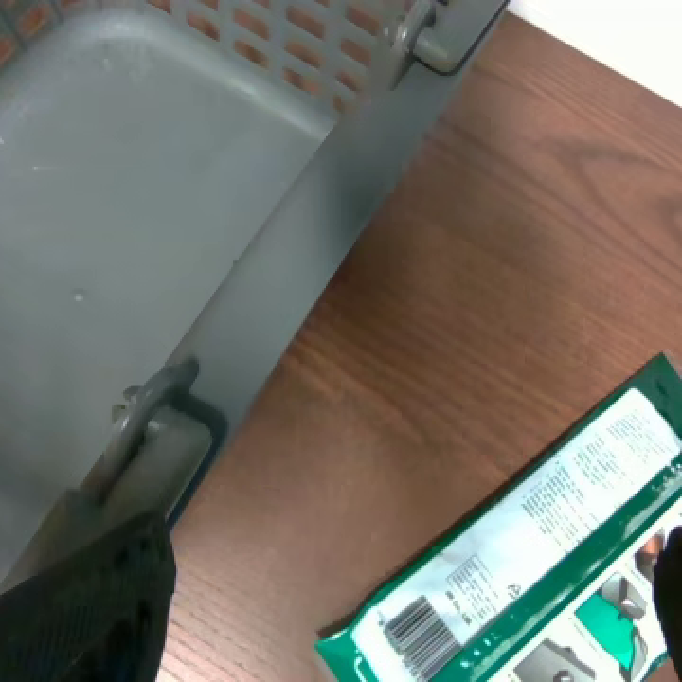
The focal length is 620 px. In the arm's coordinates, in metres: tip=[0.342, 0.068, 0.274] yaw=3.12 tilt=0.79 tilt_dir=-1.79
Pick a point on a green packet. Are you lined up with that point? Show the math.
Green packet: pixel (521, 603)
Going straight down, the gripper lands at: (307, 545)
Gap right in the picture ≈ 0.124 m
Gap up in the picture ≈ -0.030 m
Picture right, in the arm's axes = (cos(yaw), sin(yaw)) = (cos(3.12), sin(3.12)) = (-1.000, 0.022)
Picture up, in the arm's axes = (-sin(yaw), cos(yaw)) = (-0.022, -1.000)
Move = gap right × picture right + gap up × picture up = 0.124 × (-1.000, 0.022) + (-0.030) × (-0.022, -1.000) = (-0.123, 0.033) m
New position = tip + move = (0.342, 0.068) + (-0.123, 0.033) = (0.219, 0.101) m
Length of the move = √((-0.123)² + 0.033²) = 0.127 m
Lined up (within 0.02 m)? 0.127 ≥ 0.02, so no
